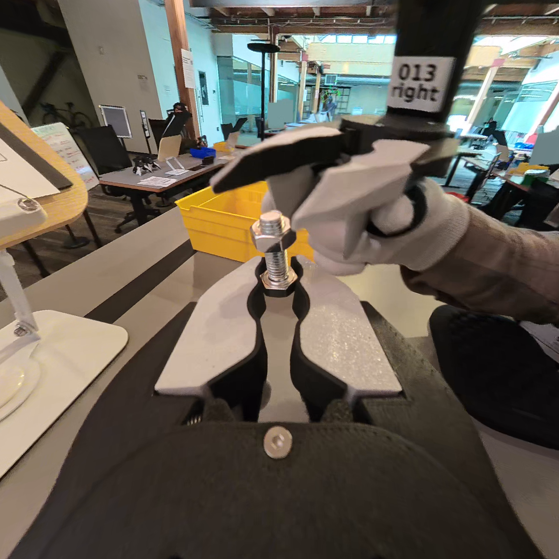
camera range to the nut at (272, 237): 9 cm
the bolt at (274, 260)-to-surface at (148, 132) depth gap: 294 cm
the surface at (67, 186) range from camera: 24 cm
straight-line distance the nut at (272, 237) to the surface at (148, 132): 389 cm
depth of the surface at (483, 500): 4 cm
